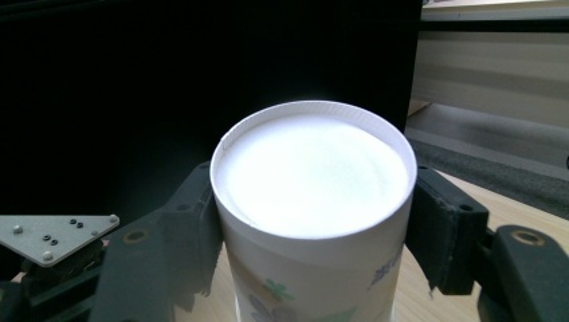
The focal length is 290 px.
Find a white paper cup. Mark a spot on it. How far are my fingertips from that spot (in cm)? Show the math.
Where the fingertips would meet: pixel (307, 177), depth: about 11.2 cm
White paper cup: pixel (313, 169), depth: about 8.3 cm
Forward = object depth - fingertip depth = 8.3 - 11.2 = -2.9 cm
Right of the fingertips: about -0.1 cm
Down from the fingertips: about -0.4 cm
Distance = sqrt(forward^2 + right^2 + down^2) = sqrt((-2.9)^2 + (-0.1)^2 + (-0.4)^2) = 2.9 cm
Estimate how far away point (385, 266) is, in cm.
7.7
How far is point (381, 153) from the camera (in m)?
0.09
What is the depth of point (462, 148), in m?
1.70
